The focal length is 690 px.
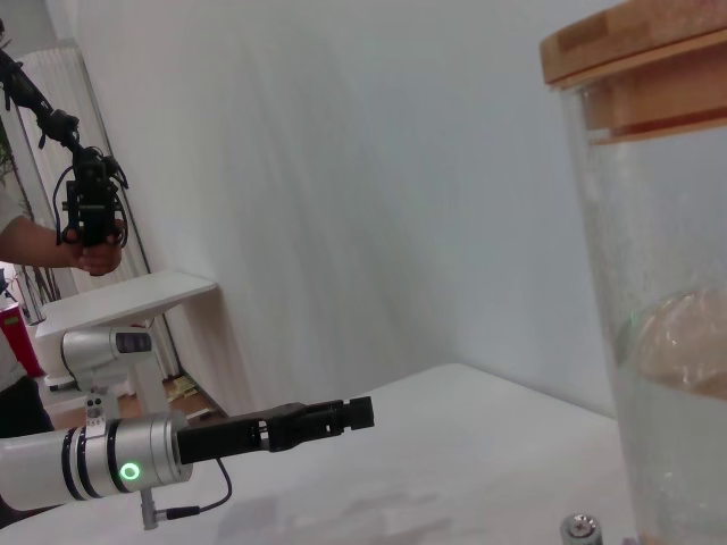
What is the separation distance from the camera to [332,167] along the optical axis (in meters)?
1.14

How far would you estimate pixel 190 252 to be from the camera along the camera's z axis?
7.484ft

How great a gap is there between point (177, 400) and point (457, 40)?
2719mm

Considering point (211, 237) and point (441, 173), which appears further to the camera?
point (211, 237)

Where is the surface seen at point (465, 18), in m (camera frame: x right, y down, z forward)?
(0.100, -0.274, 0.740)

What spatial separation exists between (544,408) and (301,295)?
0.78 meters

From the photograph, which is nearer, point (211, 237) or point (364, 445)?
point (364, 445)

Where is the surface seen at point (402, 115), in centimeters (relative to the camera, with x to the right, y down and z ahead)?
(4.1, -20.9, 90.2)

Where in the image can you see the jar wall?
[670, 341]

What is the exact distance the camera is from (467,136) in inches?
31.31

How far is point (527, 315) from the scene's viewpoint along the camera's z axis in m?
0.79

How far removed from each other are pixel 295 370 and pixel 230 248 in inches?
16.26

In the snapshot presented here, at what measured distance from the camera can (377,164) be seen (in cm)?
99.6

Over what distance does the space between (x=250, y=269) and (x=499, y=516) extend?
1.25m

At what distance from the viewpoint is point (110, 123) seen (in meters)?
2.87

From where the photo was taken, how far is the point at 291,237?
139.8cm

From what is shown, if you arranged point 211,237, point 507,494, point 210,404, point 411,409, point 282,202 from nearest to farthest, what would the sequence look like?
point 507,494, point 411,409, point 282,202, point 211,237, point 210,404

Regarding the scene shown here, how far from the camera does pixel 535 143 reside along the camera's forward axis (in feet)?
2.30
